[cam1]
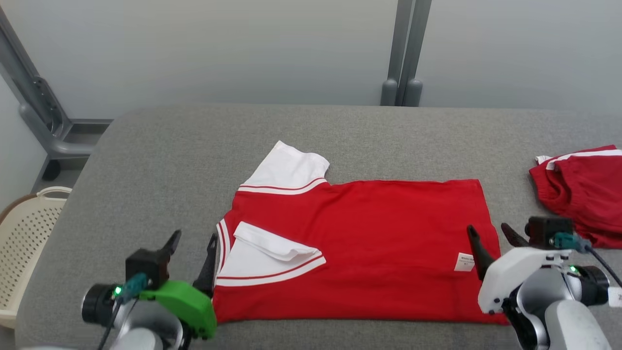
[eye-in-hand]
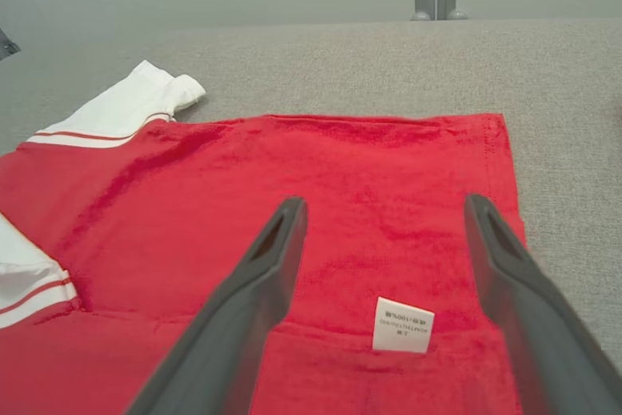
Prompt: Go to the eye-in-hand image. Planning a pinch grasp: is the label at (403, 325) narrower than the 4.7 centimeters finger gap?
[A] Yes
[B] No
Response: A

